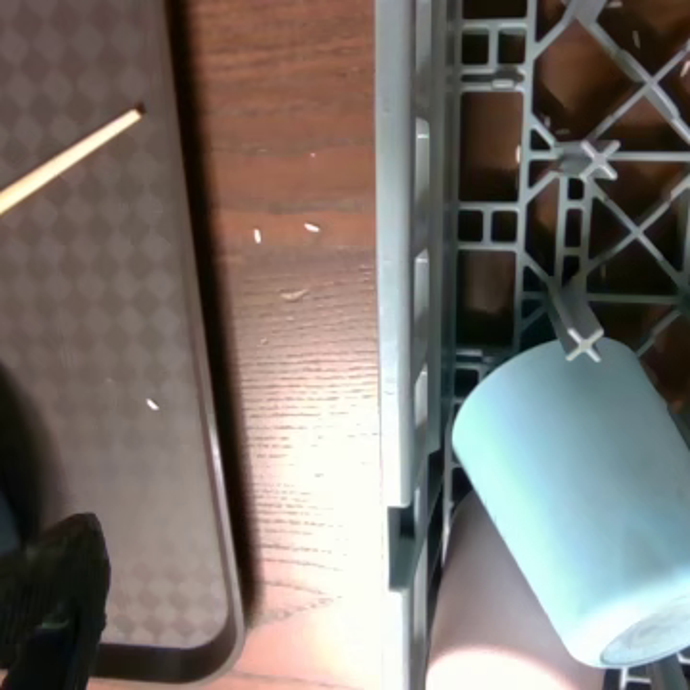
What is the fingertip distance to the brown tray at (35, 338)? Answer: 28.7 cm
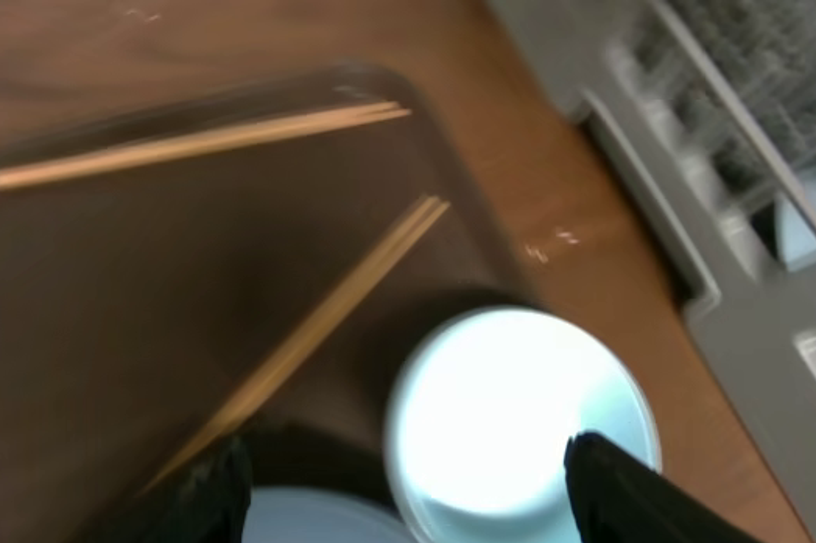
What is the fingertip distance to the brown tray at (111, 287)? Answer: 23.0 cm
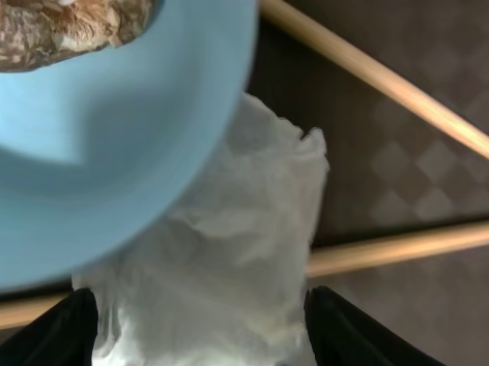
What is the fingertip distance to the large blue bowl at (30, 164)? Answer: 7.0 cm
